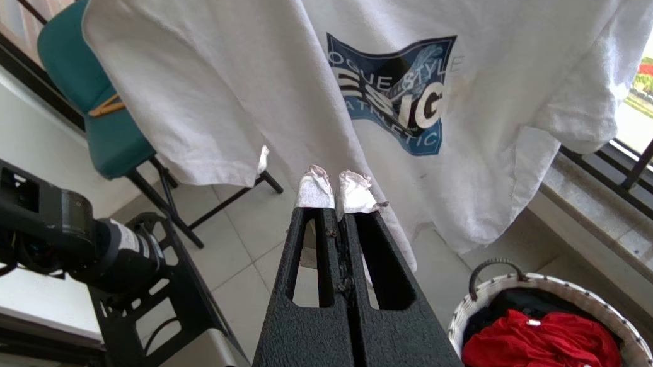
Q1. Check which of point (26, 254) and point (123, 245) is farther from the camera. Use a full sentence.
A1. In this photo, of point (26, 254) and point (123, 245), the more distant one is point (123, 245).

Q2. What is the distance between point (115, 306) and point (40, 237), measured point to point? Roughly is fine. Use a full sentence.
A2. The Euclidean distance from point (115, 306) to point (40, 237) measures 171 millimetres.

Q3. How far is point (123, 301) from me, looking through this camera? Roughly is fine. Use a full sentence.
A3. From where the picture was taken, point (123, 301) is about 530 millimetres away.

